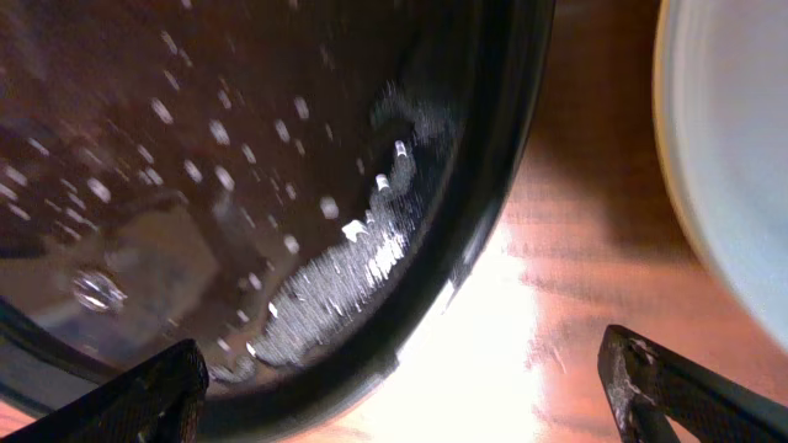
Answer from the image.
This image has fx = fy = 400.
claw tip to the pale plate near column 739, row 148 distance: 9.8cm
